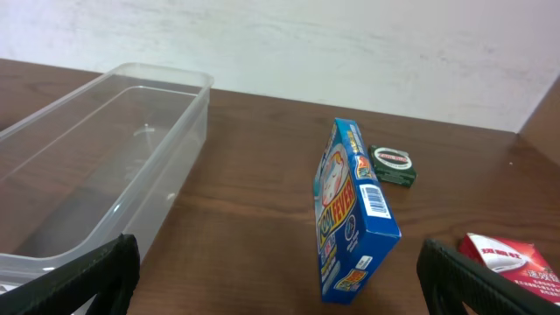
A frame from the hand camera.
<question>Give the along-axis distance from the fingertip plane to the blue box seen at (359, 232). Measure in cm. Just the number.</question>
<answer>9.7</answer>
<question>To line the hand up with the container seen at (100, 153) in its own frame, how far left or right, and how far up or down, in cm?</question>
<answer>22.4 to the left, then 7.3 down</answer>
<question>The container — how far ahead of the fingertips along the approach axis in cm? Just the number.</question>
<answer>25.0</answer>
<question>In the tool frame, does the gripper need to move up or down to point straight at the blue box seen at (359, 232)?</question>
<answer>down</answer>
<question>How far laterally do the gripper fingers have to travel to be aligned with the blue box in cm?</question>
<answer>6.0 to the right</answer>
